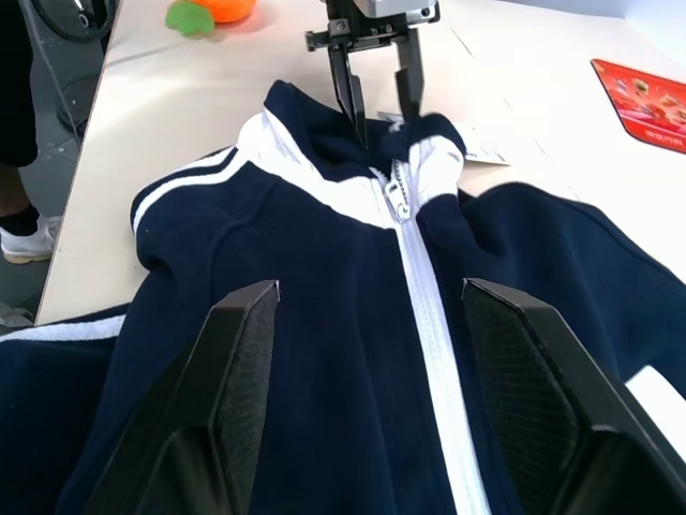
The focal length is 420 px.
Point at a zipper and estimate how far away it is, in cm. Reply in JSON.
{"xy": [470, 499], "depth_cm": 16.0}
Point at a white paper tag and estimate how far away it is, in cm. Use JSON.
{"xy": [485, 149], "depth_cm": 37.8}
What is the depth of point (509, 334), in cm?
7.8
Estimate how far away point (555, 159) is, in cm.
39.7
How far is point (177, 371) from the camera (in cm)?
6.6
